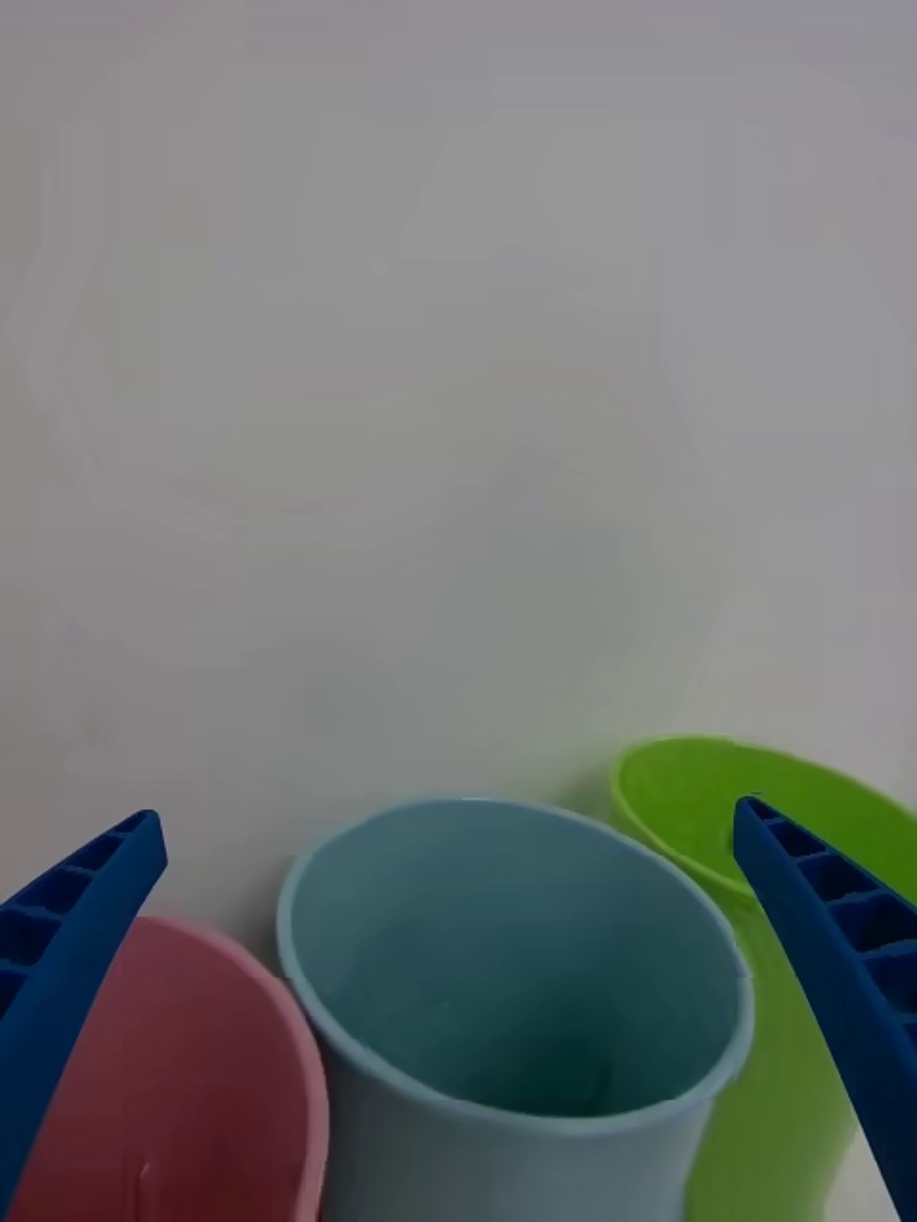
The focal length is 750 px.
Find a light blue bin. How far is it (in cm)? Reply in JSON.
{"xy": [516, 991], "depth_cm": 34.3}
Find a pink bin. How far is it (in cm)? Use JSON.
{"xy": [172, 1089], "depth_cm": 24.1}
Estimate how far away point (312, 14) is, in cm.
24.1
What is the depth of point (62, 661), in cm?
24.2
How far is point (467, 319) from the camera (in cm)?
29.0
